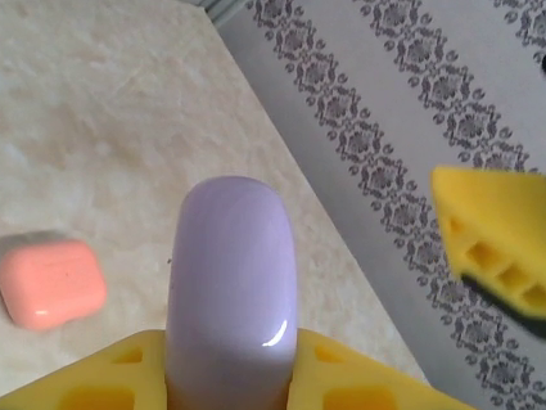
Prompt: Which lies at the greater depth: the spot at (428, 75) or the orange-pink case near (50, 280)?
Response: the spot at (428, 75)

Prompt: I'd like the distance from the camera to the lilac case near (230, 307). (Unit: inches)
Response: 2.8in

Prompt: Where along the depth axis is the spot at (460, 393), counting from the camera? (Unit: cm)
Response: 72.6cm

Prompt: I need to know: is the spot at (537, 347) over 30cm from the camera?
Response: yep

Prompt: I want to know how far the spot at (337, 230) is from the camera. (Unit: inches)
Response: 26.9in

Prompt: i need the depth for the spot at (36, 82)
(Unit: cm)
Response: 34.5cm

